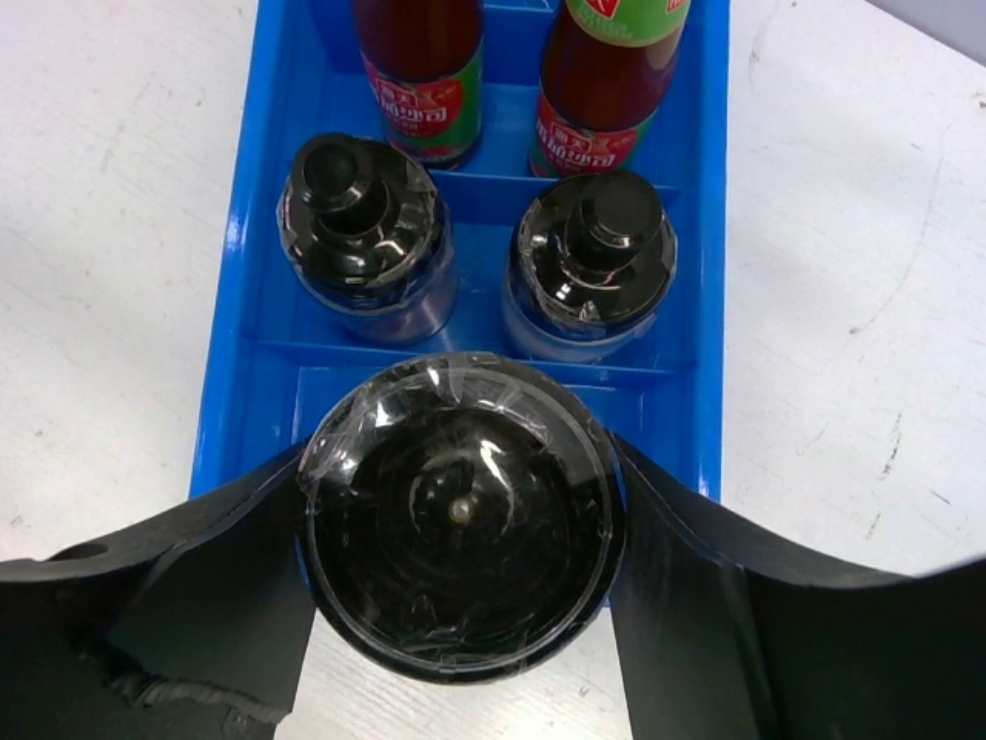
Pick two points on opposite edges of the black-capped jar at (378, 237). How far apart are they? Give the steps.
True size ~ 5.9 cm
Endpoints: (282, 246), (451, 232)
Size in pixels = sqrt((451 - 282)**2 + (246 - 232)**2) = 170 px
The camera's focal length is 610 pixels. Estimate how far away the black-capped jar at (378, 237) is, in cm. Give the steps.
Distance from the camera = focal length * true size / size in pixels = 610 * 5.9 / 170 = 21.2 cm
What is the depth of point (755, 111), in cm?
34.0
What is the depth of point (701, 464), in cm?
22.8
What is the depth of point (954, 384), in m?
0.320
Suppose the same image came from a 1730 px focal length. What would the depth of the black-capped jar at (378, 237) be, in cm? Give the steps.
Distance from the camera = focal length * true size / size in pixels = 1730 * 5.9 / 170 = 60.0 cm
